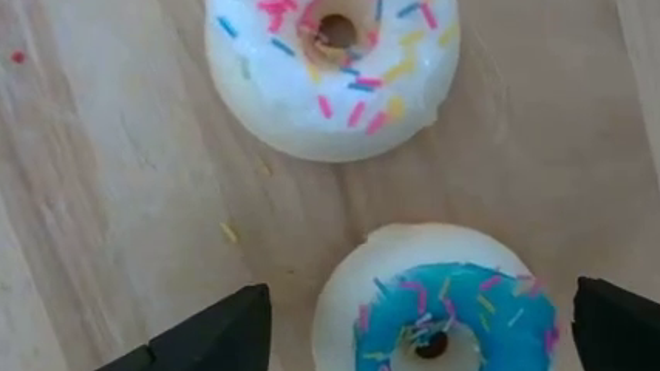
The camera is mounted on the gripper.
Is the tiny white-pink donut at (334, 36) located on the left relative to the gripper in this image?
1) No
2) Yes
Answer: 2)
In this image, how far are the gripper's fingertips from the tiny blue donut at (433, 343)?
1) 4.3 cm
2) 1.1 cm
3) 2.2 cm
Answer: 2)
